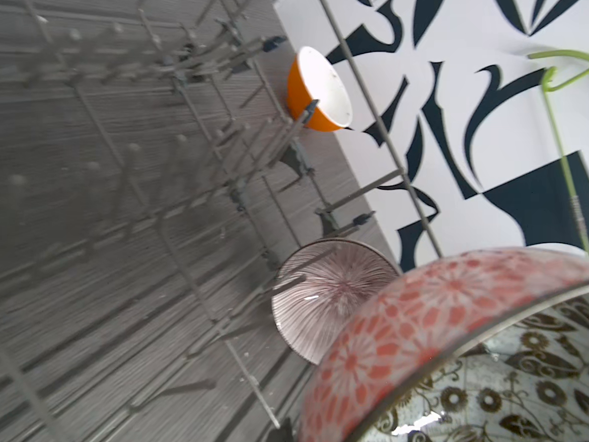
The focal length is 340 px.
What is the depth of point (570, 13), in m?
0.44
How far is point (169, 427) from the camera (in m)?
0.24
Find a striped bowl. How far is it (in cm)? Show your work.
Position in the image: (329, 301)
Edges: (281, 335), (364, 243)
Size in the image = sqrt((364 - 281)^2 + (335 - 243)^2) = 124 px
Actual size ≈ 10.2 cm
Distance from the camera = focal length * actual size / size in the image = 340 * 10.2 / 124 = 28.0 cm
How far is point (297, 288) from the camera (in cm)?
28.9
